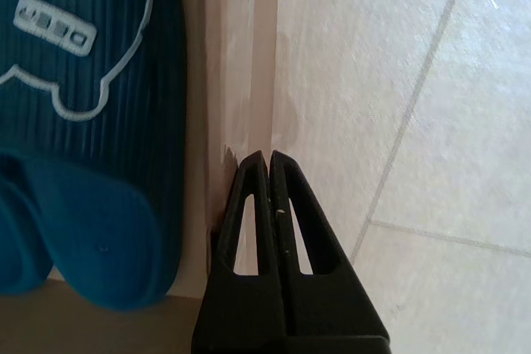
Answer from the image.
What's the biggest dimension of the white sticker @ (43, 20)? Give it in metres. It's about 0.034 m long.
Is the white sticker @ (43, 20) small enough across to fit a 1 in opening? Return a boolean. true
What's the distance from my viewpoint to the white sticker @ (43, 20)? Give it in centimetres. It's roughly 15.4 cm from the lens.
